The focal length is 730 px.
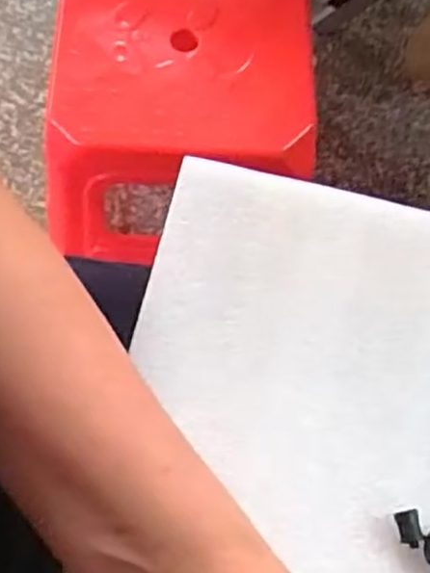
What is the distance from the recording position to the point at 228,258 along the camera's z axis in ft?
1.110

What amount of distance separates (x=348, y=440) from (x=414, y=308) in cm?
6.7

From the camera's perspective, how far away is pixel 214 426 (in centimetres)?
32.1

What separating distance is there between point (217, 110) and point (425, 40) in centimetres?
60.7

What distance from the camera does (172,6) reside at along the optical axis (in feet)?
2.361

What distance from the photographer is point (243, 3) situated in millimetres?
725

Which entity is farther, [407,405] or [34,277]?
[407,405]

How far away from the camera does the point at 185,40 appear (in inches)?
27.55

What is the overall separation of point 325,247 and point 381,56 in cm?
83.9

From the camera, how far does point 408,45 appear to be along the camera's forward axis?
1.108m

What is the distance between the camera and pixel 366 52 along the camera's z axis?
3.521 feet

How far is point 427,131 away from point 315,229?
79.4 cm

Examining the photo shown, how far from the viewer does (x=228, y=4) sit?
2.375ft

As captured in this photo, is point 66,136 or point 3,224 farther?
point 66,136

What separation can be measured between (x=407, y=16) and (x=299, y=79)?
1.769 feet

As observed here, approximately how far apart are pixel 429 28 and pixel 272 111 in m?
0.605

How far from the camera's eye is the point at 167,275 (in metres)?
0.338

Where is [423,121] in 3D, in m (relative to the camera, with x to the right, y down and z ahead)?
(0.307, -0.242, 1.057)

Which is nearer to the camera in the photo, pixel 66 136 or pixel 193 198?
pixel 193 198

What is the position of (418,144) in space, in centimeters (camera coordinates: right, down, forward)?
(29.4, -20.5, 104.0)

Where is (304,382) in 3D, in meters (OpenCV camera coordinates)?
(0.040, 0.043, 0.327)

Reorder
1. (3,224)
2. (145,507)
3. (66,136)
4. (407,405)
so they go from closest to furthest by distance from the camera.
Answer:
(145,507)
(3,224)
(407,405)
(66,136)

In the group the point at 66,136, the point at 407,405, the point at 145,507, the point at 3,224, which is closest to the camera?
the point at 145,507
